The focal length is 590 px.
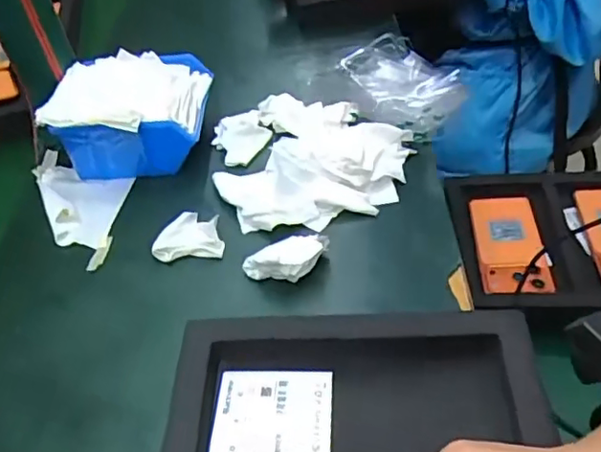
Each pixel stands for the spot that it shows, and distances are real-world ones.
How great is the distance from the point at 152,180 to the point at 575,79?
0.72 meters

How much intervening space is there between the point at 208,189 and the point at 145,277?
10.5cm

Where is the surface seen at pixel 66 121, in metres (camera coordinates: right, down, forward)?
(-0.204, -0.092, 0.519)

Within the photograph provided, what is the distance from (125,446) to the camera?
0.38 metres

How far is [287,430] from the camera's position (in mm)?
359

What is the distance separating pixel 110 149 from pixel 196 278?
0.530ft

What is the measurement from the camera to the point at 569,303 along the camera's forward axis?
2.072ft

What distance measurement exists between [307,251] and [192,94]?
8.18 inches

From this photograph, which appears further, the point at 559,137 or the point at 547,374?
the point at 559,137

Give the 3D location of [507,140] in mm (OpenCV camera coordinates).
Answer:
(327, -135, 937)

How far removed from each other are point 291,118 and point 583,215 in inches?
15.65

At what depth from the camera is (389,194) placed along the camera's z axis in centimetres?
51.4

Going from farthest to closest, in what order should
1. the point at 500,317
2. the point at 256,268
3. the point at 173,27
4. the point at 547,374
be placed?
1. the point at 173,27
2. the point at 547,374
3. the point at 256,268
4. the point at 500,317

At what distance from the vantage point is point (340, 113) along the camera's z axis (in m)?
0.58

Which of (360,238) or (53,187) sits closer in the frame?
(360,238)

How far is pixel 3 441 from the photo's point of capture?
1.264 feet

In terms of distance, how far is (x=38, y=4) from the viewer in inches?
21.39

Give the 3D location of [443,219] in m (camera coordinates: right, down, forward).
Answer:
(0.123, -0.005, 0.512)

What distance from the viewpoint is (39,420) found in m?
0.39

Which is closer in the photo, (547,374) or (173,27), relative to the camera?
(547,374)

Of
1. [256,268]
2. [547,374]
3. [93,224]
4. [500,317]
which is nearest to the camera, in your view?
[500,317]

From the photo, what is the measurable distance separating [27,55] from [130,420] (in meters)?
0.36

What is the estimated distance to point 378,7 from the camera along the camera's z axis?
76.2cm
